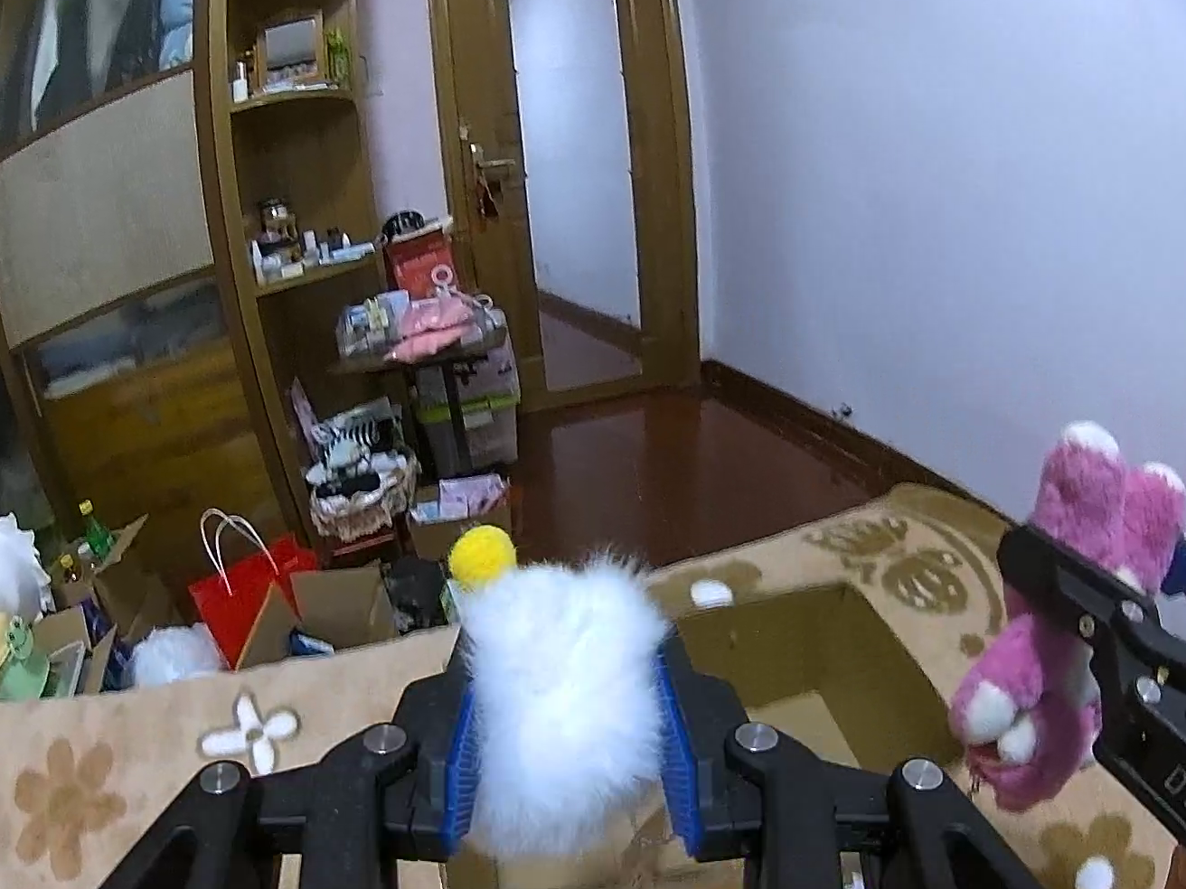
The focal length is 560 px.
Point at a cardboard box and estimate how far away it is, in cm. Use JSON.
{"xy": [343, 607], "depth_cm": 82.6}
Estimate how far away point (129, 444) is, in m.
1.085
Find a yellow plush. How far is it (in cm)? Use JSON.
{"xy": [484, 554], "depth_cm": 12.2}
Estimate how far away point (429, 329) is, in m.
1.087
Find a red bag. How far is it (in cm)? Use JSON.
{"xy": [227, 599], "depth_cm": 75.8}
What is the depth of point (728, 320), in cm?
201.2
